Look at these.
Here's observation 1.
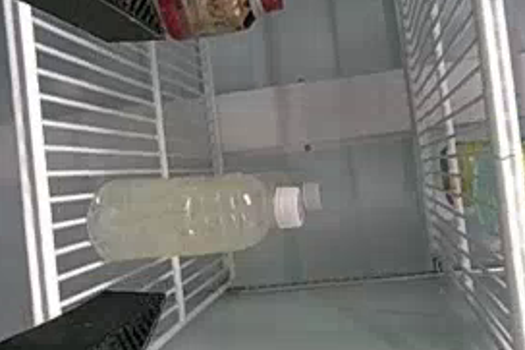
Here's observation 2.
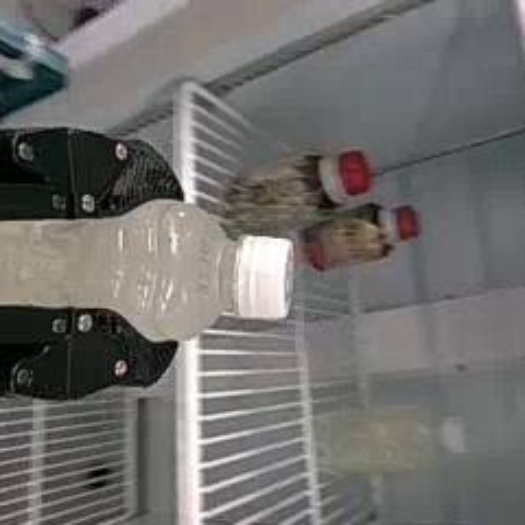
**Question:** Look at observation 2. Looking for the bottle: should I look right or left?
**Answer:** Right

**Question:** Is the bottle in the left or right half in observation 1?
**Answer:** Left

